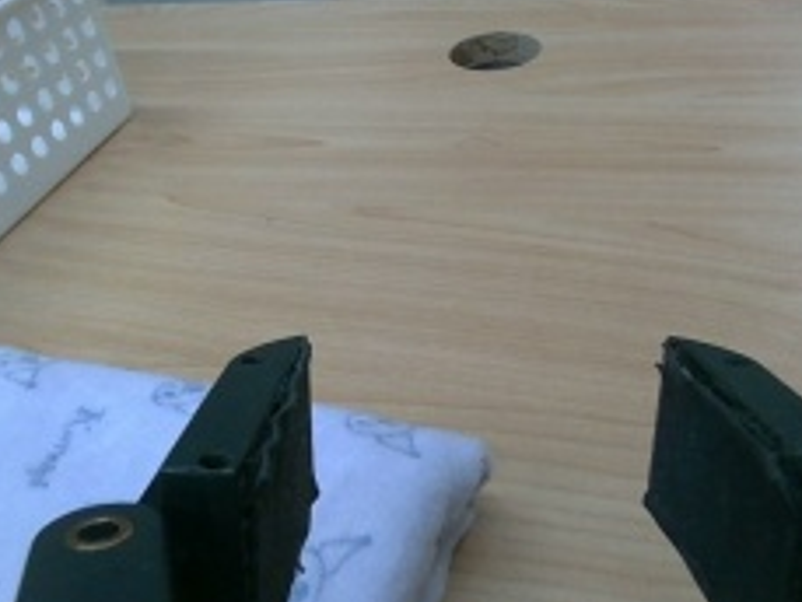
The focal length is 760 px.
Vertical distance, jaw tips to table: 8.7 centimeters
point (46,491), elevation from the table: 2.6 centimeters
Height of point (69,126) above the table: 2.1 centimeters
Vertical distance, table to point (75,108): 2.5 centimeters
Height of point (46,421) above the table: 2.7 centimeters
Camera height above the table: 17.0 centimeters
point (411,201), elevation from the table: 0.0 centimeters
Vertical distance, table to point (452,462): 3.0 centimeters
